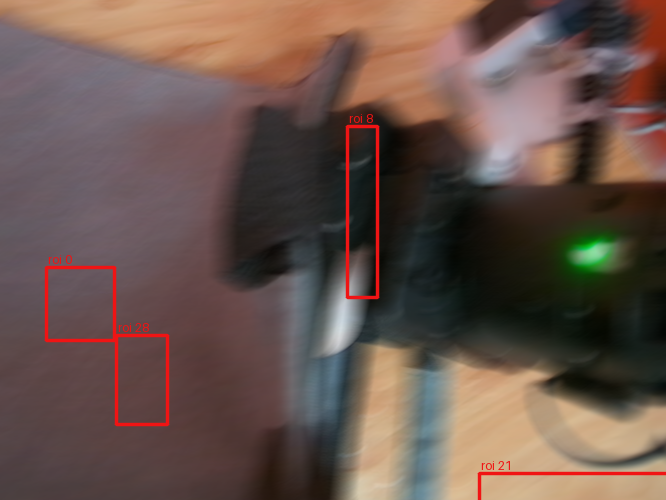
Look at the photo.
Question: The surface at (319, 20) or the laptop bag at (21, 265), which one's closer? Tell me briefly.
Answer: The laptop bag at (21, 265) is in front.

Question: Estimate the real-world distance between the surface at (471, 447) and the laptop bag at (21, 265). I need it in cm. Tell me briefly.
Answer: roughly 27.0 cm

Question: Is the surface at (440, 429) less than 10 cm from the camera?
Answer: No.

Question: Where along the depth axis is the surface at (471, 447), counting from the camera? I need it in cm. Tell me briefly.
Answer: Somewhere near 24.3 cm.

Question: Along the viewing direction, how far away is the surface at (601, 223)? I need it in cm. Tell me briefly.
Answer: The camera is 11.6 cm from the surface at (601, 223).

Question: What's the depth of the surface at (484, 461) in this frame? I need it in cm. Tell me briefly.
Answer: The depth is 24.2 cm.

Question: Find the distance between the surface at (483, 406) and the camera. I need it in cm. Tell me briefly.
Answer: The depth is 25.3 cm.

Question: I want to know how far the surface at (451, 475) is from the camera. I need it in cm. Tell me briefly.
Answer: Around 23.4 cm.

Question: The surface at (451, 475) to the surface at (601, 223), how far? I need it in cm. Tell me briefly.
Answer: Around 18.1 cm.

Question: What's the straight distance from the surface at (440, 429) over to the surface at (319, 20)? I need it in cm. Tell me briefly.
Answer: That's roughly 31.6 cm.

